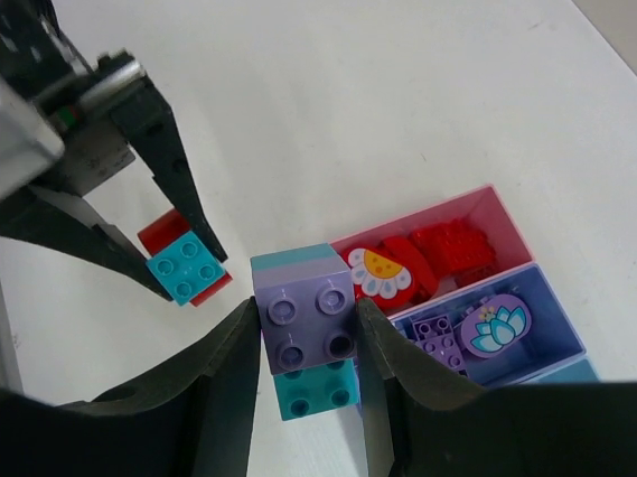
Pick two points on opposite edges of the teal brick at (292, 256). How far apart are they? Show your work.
True span ≈ 3.0 cm
Edge pixels: (251, 264), (332, 249)
Apparent span = √((332 - 251)² + (264 - 249)²) = 82 px
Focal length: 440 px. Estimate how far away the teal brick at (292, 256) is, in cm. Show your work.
Depth = focal length × true span / apparent span = 440 × 3.0 / 82 = 16.1 cm
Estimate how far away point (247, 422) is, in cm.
11.7
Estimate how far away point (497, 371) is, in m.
0.38
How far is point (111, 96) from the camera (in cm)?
17.7
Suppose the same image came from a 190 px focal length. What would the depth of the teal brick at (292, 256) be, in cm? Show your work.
Depth = focal length × true span / apparent span = 190 × 3.0 / 82 = 7.0 cm
